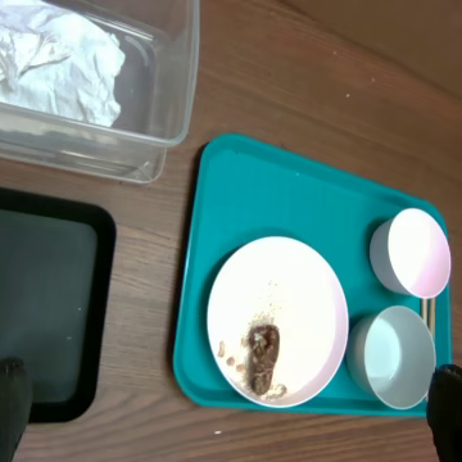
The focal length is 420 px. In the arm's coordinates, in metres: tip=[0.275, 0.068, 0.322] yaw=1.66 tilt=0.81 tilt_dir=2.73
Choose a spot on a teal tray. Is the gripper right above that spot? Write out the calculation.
Teal tray: pixel (271, 193)
Going straight down, the gripper lands at: (68, 341)
Gap right in the image ≈ 0.222 m
Gap up in the image ≈ 0.179 m
Image right, in the arm's axes = (cos(yaw), sin(yaw)) = (cos(1.66), sin(1.66)) = (-0.089, 0.996)
Image up, in the arm's axes = (-sin(yaw), cos(yaw)) = (-0.996, -0.089)
Move = gap right * image right + gap up * image up = 0.222 * (-0.089, 0.996) + 0.179 * (-0.996, -0.089) = (-0.198, 0.205) m
New position = tip + move = (0.275, 0.068) + (-0.198, 0.205) = (0.077, 0.273) m
Length of the move = sqrt((-0.198)^2 + 0.205^2) = 0.285 m
Lined up (within 0.02 m)? 0.285 >= 0.02, so no
